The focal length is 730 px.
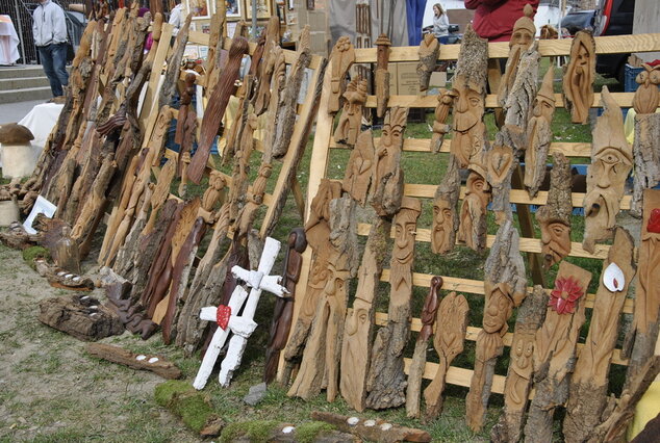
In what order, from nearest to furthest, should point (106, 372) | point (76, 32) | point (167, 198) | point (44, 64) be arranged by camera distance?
point (106, 372), point (167, 198), point (44, 64), point (76, 32)

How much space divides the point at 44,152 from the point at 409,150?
4333mm

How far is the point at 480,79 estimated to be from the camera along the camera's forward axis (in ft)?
10.6

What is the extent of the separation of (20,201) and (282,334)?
155 inches

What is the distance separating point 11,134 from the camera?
7.46 meters

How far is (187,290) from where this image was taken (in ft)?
13.7

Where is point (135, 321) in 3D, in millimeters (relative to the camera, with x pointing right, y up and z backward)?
(-1150, -595, -4340)

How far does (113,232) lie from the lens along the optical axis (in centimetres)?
527

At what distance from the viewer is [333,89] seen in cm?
365

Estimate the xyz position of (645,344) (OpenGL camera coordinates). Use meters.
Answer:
(1.20, -0.47, -2.78)

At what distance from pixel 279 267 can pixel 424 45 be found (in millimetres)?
2370

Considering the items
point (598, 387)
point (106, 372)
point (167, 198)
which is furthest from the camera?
point (167, 198)

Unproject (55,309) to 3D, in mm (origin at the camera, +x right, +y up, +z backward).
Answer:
(-1655, -531, -4418)

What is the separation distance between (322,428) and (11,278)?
3.13 m

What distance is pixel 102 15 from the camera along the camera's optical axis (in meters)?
6.59

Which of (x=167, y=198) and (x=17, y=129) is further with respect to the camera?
(x=17, y=129)

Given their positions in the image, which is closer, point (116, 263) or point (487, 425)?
point (487, 425)

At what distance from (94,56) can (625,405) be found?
5.11m

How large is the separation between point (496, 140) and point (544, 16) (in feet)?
60.7

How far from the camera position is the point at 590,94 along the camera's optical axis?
3018mm

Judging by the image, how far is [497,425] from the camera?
9.80 ft

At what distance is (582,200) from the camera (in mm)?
2965

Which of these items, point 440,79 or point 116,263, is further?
point 440,79
